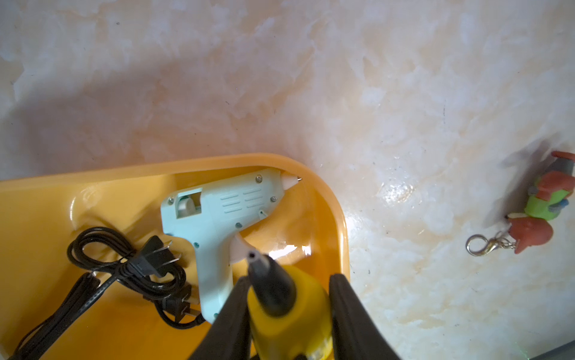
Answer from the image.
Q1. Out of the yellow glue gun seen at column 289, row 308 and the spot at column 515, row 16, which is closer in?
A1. yellow glue gun seen at column 289, row 308

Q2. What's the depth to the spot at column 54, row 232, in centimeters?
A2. 17

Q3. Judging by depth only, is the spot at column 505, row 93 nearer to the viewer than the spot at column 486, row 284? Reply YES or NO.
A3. YES

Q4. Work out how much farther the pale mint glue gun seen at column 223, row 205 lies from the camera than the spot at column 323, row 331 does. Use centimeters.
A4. 8

